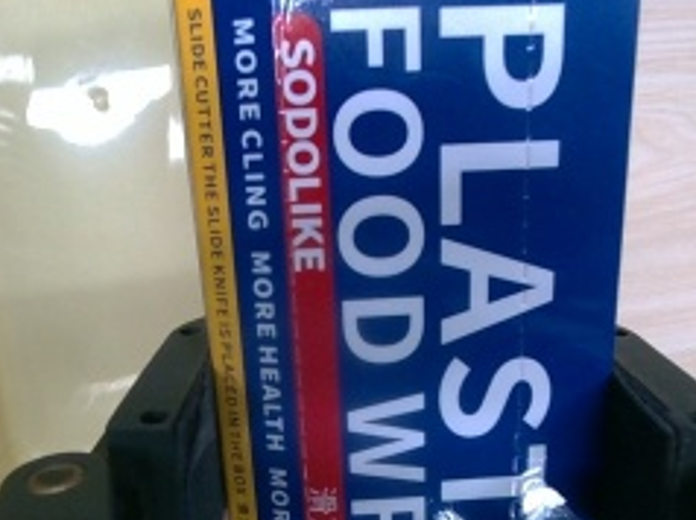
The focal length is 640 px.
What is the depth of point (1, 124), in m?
0.30
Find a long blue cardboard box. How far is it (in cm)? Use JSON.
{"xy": [407, 94], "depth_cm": 7.4}
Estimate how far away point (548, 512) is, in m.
0.09
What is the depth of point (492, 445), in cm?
8.5
